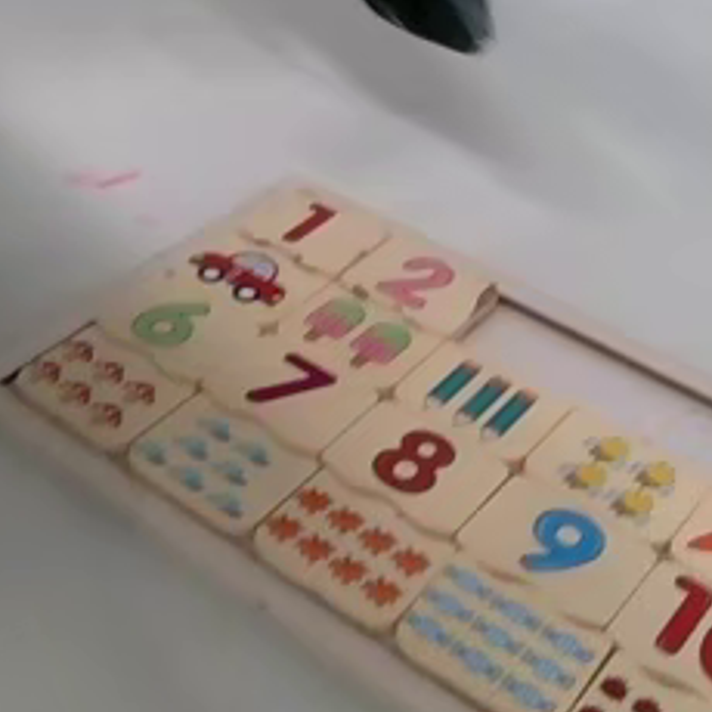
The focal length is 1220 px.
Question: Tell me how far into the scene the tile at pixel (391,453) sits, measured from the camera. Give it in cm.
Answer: Approximately 27.4 cm

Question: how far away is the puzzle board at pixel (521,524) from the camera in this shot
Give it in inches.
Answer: Approximately 10.2 in

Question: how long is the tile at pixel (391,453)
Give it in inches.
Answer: Approximately 1.4 in

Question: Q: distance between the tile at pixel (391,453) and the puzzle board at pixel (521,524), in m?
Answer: Approximately 0.033 m

